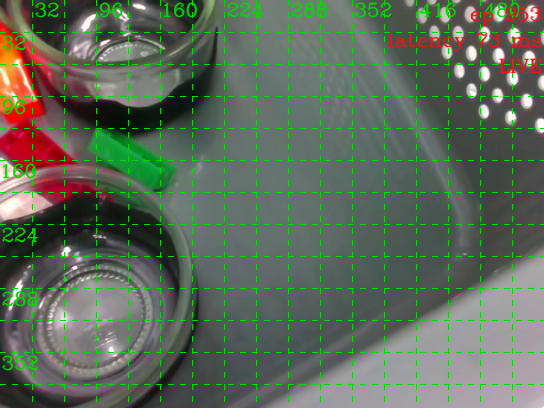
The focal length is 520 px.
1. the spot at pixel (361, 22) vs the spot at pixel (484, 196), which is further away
the spot at pixel (361, 22)
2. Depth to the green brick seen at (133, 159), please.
20.0 cm
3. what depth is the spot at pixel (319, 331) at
19.6 cm
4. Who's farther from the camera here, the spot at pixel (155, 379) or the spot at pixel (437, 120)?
the spot at pixel (437, 120)
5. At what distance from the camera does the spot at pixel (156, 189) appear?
20.6 cm
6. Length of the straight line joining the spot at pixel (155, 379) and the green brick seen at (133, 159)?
8.9 cm
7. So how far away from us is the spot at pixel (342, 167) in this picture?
22.4 cm
